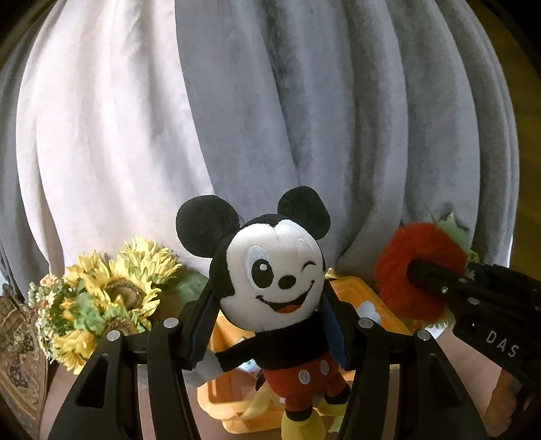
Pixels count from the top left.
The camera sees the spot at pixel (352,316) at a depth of 8 centimeters.
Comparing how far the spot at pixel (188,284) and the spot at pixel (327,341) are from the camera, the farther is the spot at pixel (188,284).
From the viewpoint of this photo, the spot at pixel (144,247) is 29 centimeters away.
